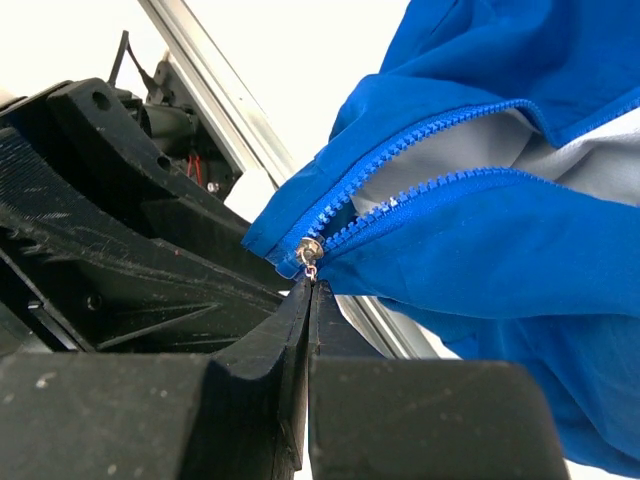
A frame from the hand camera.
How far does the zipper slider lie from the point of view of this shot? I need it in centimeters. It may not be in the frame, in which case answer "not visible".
13.8 centimetres
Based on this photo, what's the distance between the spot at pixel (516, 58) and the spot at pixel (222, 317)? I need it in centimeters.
19.0 centimetres
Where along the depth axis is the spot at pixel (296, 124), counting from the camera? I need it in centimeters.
36.3 centimetres
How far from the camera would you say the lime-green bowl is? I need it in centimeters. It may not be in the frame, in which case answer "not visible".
not visible
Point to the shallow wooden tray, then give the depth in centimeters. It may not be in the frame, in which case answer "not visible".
not visible
